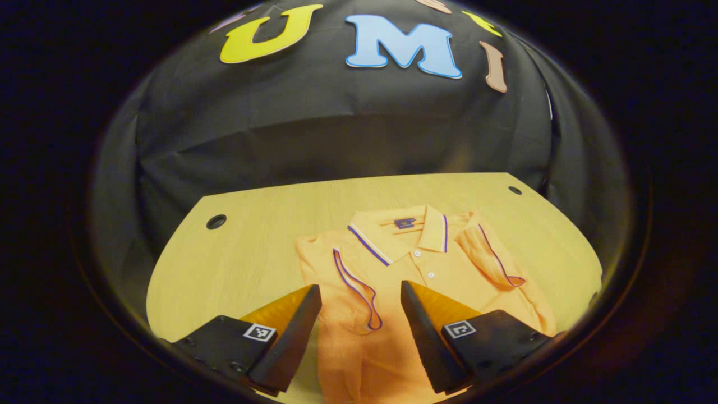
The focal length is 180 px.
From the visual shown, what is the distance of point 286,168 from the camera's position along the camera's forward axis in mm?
460

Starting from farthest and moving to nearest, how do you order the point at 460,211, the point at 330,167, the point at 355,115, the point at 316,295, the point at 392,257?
the point at 330,167, the point at 355,115, the point at 460,211, the point at 392,257, the point at 316,295

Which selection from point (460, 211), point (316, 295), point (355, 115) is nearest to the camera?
point (316, 295)

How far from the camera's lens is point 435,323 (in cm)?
7.6

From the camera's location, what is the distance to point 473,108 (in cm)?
41.1

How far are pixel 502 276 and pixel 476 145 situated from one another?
0.526 m

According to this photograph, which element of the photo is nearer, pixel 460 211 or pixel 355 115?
pixel 460 211

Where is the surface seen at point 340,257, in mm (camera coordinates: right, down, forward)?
(-26, 83, 246)

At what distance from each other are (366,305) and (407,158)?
44.7 cm

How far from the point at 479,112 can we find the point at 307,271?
0.686m

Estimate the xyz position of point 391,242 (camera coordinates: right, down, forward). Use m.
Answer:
(0.049, 0.062, 0.262)

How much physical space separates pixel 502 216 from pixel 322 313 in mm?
413

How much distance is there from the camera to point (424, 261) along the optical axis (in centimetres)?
22.8

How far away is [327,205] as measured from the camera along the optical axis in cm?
37.0

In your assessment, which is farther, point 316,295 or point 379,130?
point 379,130

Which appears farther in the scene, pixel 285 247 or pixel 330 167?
pixel 330 167

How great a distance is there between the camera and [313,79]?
332 millimetres

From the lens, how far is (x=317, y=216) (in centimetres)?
33.6

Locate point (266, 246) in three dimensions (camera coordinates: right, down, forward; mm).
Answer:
(-155, 77, 264)

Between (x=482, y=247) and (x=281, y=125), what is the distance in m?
0.518

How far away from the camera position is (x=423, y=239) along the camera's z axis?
260 mm

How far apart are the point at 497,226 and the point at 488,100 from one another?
0.503 metres

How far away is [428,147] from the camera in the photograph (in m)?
0.480
